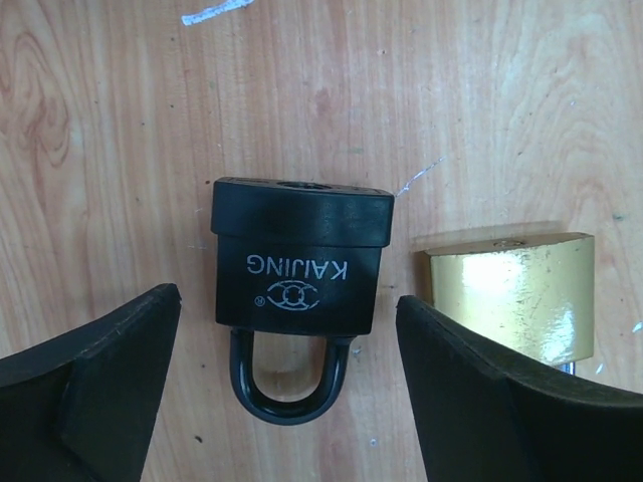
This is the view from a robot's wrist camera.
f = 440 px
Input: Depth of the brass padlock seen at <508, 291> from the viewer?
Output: The distance from the camera to the brass padlock seen at <508, 291> is 0.151 m.
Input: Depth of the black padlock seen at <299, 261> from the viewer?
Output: The distance from the camera to the black padlock seen at <299, 261> is 0.134 m.
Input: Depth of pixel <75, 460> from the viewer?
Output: The distance from the camera to pixel <75, 460> is 0.077 m.
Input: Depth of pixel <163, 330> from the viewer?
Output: The distance from the camera to pixel <163, 330> is 0.129 m.
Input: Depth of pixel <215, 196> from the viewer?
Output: The distance from the camera to pixel <215, 196> is 0.132 m.
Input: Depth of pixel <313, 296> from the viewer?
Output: The distance from the camera to pixel <313, 296> is 0.137 m.
